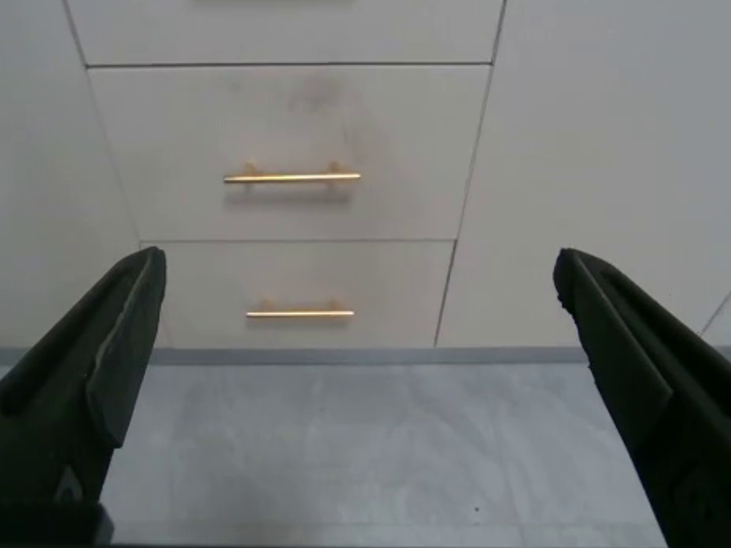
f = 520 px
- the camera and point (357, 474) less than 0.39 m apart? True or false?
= false
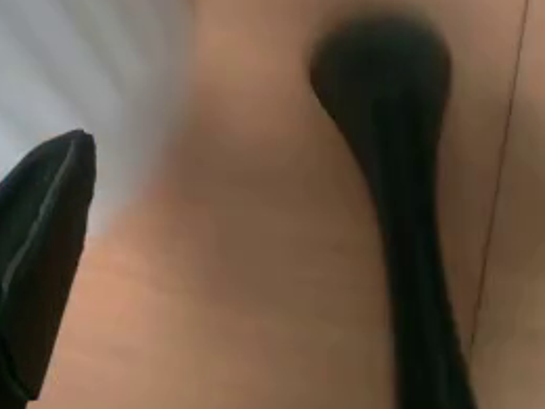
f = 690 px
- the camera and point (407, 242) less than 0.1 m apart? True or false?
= false
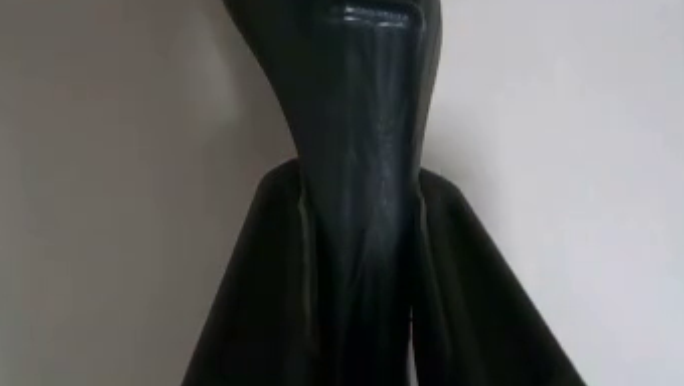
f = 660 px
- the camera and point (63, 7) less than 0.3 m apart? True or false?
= true
